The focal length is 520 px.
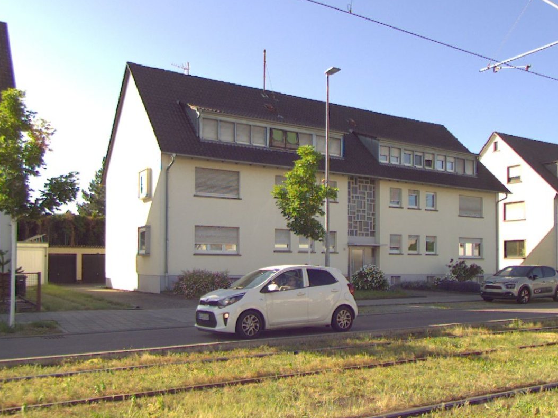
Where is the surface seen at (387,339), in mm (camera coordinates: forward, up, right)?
(9650, -2340, 2004)

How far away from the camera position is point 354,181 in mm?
30062

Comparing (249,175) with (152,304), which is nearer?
(152,304)

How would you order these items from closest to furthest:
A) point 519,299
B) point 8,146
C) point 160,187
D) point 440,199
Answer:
point 8,146, point 519,299, point 160,187, point 440,199

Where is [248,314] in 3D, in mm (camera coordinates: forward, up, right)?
(10508, -2070, -625)

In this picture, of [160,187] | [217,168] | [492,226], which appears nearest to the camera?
[160,187]

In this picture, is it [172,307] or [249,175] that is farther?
[249,175]

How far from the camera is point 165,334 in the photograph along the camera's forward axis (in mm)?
10730

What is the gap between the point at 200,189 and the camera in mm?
24494

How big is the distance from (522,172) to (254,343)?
125 feet

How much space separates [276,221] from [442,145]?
14.4 metres

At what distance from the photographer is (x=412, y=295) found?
22124 millimetres

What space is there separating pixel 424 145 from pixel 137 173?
58.3 ft

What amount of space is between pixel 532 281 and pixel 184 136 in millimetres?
16014

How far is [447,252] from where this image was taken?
110ft

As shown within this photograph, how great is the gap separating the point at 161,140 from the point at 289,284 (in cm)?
1414

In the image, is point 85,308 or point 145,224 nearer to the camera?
point 85,308

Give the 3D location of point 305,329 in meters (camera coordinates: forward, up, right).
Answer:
(11.42, -2.56, 0.58)

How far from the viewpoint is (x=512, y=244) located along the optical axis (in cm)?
4299

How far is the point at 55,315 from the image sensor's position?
44.8 feet

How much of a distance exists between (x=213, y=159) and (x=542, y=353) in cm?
1857

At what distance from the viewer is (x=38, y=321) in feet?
39.3

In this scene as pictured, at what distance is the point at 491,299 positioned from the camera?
67.8ft
